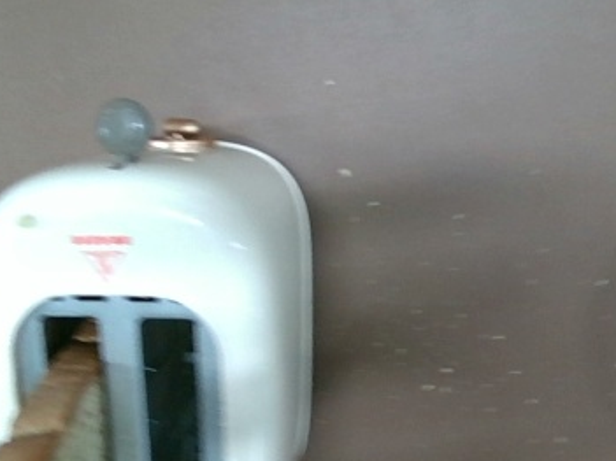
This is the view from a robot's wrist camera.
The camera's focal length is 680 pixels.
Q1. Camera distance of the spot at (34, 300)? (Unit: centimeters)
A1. approx. 28.4 cm

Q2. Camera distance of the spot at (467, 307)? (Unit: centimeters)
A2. approx. 43.7 cm

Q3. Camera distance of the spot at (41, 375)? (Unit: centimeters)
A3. approx. 29.7 cm

